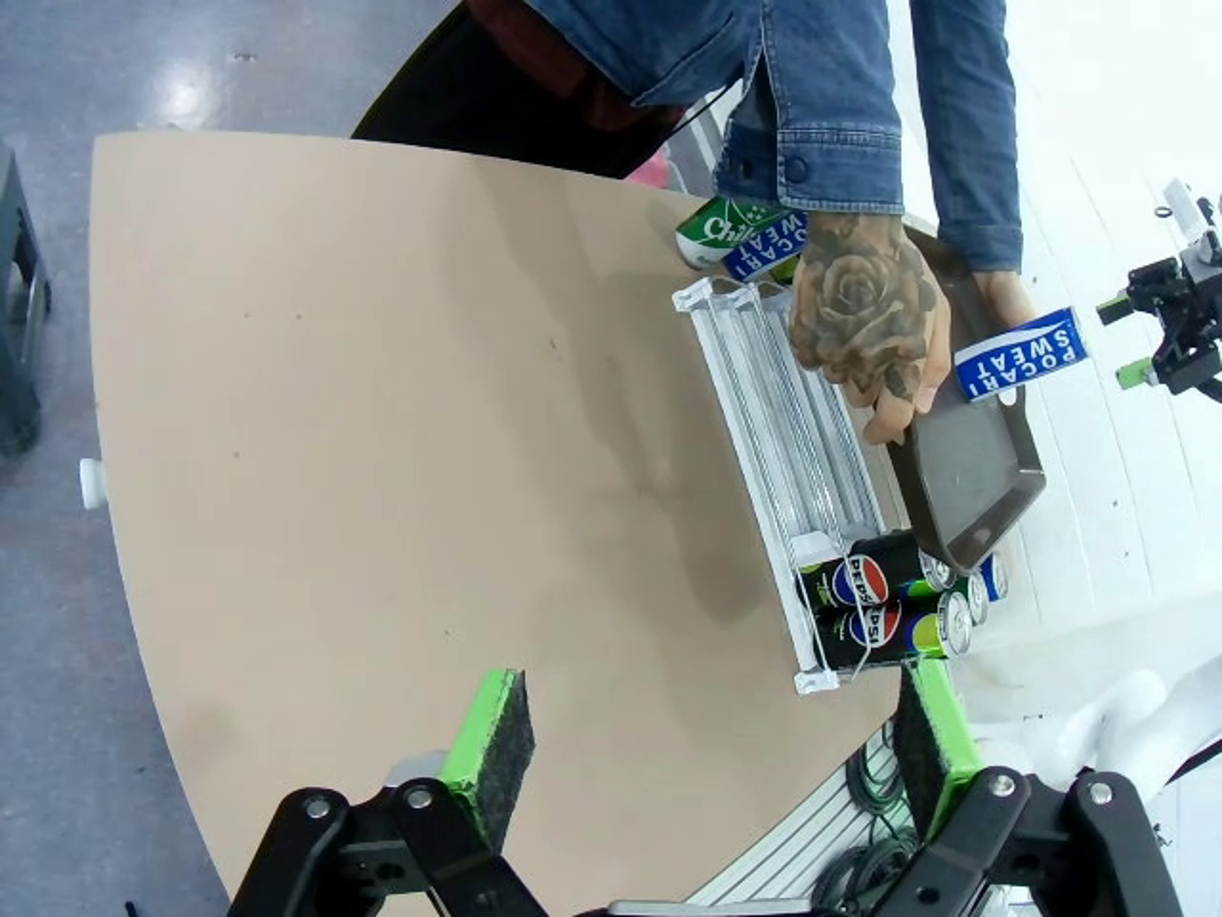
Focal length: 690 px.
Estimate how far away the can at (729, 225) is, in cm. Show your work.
Real size ≈ 4.8 cm
Edge pixels: (710, 199), (741, 241)
Size in the image = √((741 - 710)² + (241 - 199)²) = 52 px
Depth = focal length · real size / size in the image = 690 · 4.8 / 52 = 63.7 cm
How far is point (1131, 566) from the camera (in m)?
1.604
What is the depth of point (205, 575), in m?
0.311
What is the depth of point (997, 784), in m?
0.081
